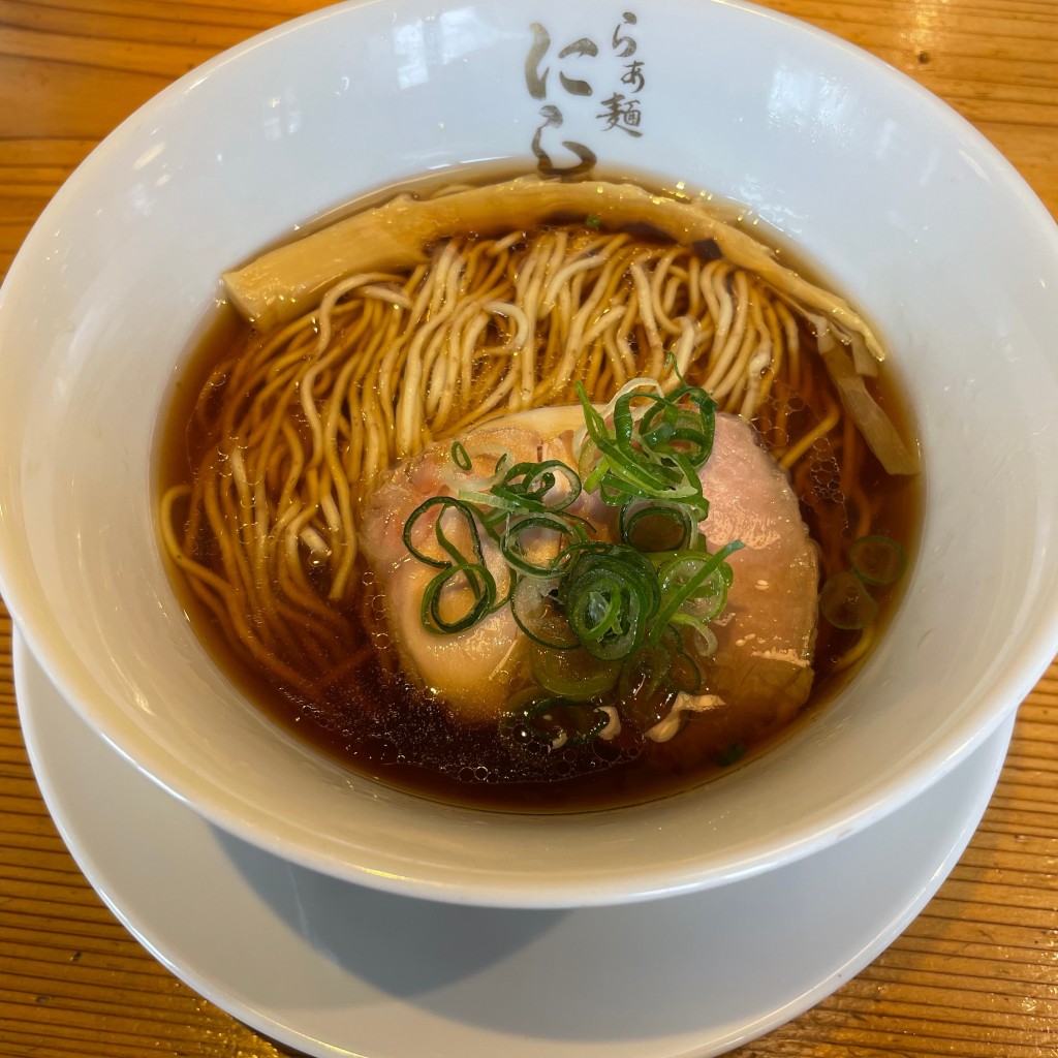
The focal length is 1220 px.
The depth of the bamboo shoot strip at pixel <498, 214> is 24.1 centimeters.
